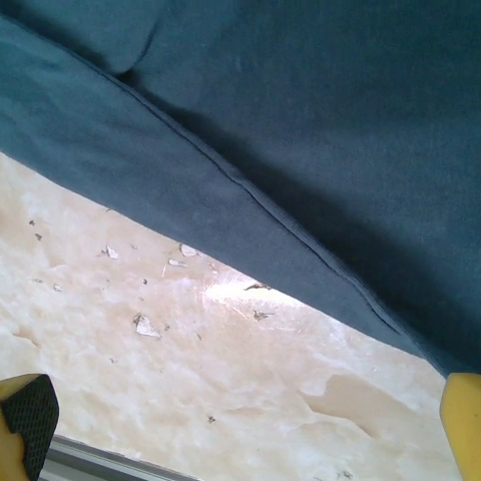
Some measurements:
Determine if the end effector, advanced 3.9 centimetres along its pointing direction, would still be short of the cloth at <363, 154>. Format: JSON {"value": true}
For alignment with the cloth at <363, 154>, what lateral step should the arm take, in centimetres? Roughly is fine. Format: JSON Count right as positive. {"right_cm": 4}
